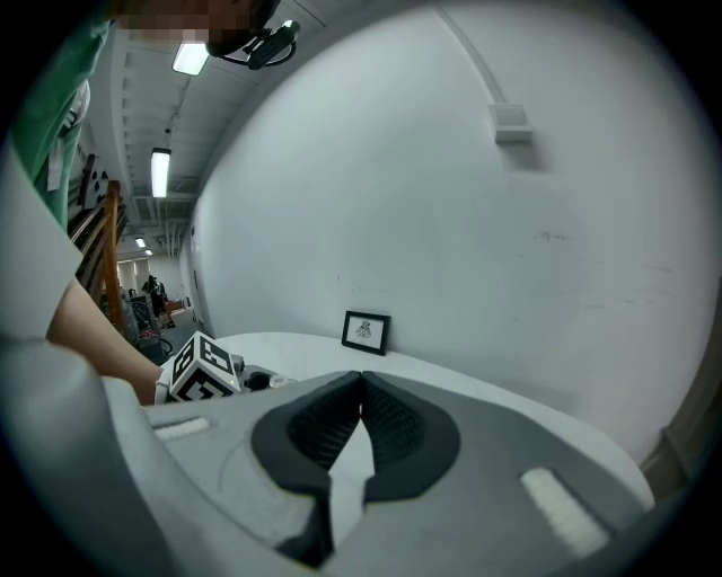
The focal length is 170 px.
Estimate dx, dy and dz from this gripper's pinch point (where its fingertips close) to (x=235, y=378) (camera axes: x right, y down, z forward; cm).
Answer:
(-15.2, 6.1, 6.3)

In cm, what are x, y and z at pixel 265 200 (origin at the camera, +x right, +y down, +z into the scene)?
(-48.8, -44.7, 74.2)

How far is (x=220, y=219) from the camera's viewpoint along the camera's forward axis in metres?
1.174

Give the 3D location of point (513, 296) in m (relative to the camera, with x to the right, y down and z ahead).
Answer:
(0.342, 0.021, 0.307)

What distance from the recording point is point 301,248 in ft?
2.090

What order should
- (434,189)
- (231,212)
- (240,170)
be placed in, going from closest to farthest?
(434,189) → (240,170) → (231,212)

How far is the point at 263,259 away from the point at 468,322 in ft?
3.013

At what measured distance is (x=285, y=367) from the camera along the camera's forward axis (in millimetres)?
423

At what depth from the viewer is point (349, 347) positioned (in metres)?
0.519

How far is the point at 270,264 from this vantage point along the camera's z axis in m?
0.778

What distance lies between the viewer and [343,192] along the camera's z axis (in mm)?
501

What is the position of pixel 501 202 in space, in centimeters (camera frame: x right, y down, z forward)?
(31.0, -19.0, 29.0)

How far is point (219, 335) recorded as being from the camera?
1.714 meters

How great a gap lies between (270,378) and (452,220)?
0.497 m

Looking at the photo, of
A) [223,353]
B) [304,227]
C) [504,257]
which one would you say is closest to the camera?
[223,353]

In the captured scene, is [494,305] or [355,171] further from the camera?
[355,171]

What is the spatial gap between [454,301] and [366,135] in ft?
1.806

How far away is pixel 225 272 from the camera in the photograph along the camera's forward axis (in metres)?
1.213

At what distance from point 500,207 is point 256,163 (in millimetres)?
1170

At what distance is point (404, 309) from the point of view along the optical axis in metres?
0.455

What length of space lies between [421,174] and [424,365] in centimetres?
49.4

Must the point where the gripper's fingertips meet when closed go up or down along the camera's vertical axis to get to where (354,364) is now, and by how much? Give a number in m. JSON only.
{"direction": "down", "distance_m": 0.154}

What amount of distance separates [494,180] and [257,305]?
1.173 meters

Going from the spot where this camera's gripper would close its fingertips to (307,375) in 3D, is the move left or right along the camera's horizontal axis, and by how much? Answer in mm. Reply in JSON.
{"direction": "left", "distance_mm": 130}

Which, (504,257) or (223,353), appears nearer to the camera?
(223,353)

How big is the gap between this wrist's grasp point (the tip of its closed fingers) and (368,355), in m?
0.393
